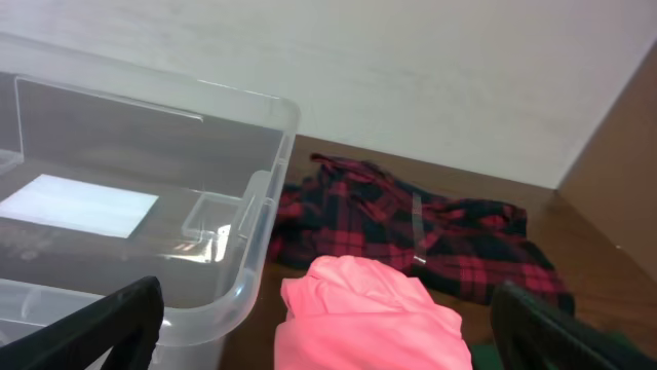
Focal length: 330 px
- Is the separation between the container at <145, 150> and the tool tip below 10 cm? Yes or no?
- no
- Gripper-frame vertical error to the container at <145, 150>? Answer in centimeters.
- It's 4.9 cm down.
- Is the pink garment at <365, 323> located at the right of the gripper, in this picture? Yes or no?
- yes
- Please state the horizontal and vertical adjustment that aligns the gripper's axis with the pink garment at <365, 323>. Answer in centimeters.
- Go 3.0 cm right and 12.6 cm down.
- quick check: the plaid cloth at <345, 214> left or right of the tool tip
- Right, that's it.
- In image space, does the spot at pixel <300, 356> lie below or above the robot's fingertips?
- The spot at pixel <300, 356> appears below the robot's fingertips in the picture.
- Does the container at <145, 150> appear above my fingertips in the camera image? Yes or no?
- Yes.
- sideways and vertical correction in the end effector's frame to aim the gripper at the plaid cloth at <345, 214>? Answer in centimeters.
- You'd move 2.0 cm right and 11.0 cm down.
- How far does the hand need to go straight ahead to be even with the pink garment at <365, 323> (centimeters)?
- Something like 11.1 cm.
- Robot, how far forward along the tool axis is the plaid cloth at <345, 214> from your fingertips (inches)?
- Approx. 9.6 in.
